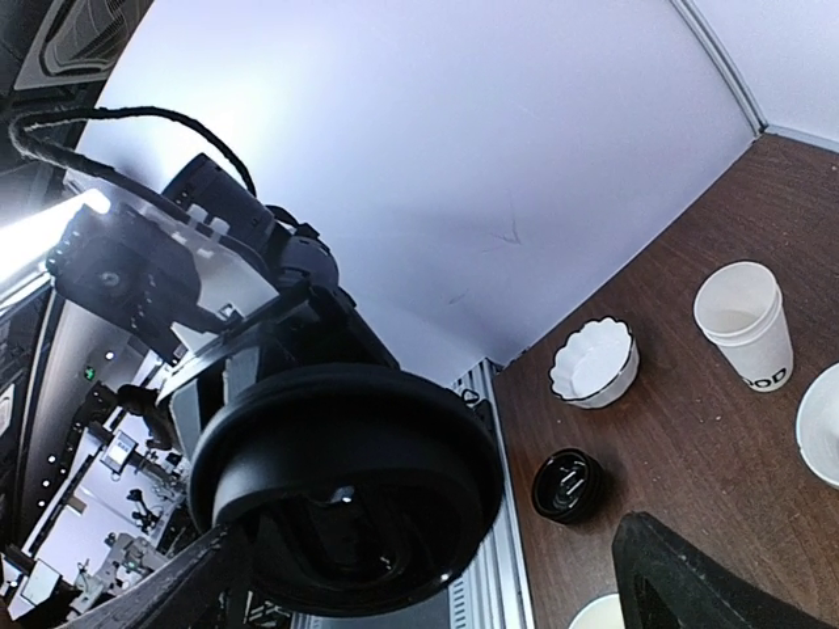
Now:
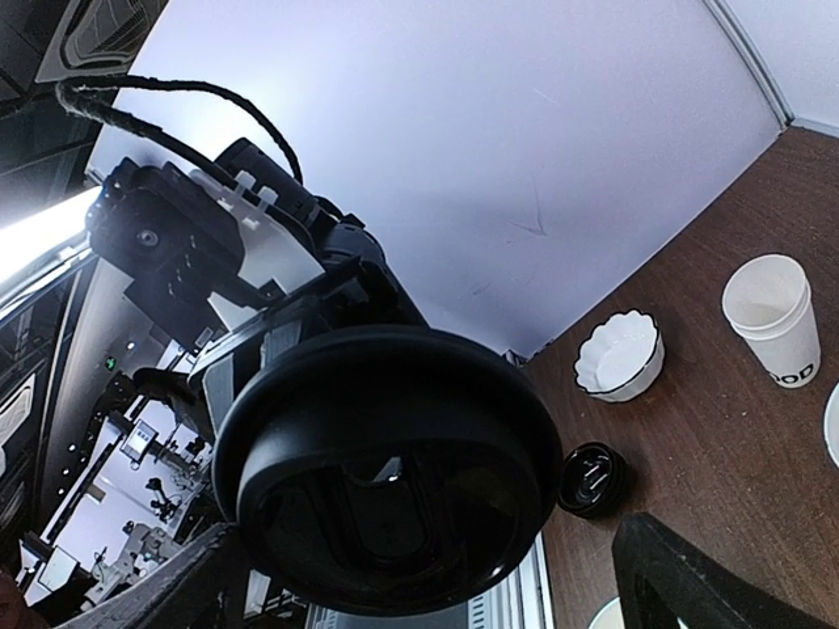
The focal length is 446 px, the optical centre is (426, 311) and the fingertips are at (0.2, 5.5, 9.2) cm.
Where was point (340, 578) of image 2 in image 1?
[309, 587]
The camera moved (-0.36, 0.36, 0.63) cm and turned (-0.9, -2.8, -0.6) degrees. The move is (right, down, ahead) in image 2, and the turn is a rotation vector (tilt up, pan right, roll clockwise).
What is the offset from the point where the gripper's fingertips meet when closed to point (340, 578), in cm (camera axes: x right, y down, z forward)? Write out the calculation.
Same point in image 1: (309, 587)
Lens distortion: significant, but it mostly cancels in the depth
Without the rotation = (309, 587) rotated by (0.9, 2.8, 0.6) degrees = (330, 573)
Shift in x = 330 - 340 = -10 px
Pixels from centre = 330 - 426 = -96 px
Depth = (focal length * move right - pixels from centre * move ahead) / shift = (446 * (-0.36) - (-96) * 0.63) / (-10) = (-160.56 - (-60.48)) / (-10) = -100.08 / (-10) = 10.0 cm
Right of the camera: about -2.2 cm
Down from the camera: about 6.9 cm
From the fingertips = (right, down, depth) - fingertips = (-2.2, 6.9, 10.0) - (0.2, 5.5, 9.2) = (-2.4, 1.4, 0.8) cm
Between the fingers? maybe
